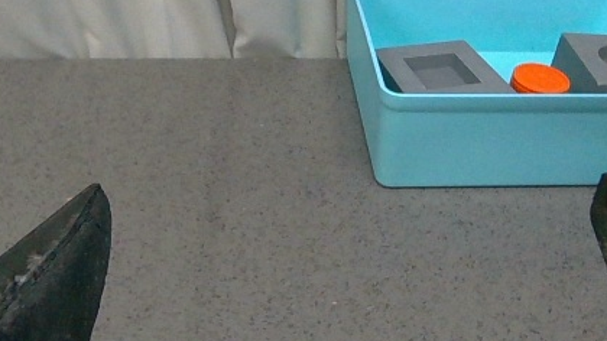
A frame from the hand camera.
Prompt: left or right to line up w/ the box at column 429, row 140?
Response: I'd say right.

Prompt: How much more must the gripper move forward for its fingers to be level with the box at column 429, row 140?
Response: Around 11.4 in forward.

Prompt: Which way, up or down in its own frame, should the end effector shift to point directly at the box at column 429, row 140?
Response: It's down in the gripper's frame.

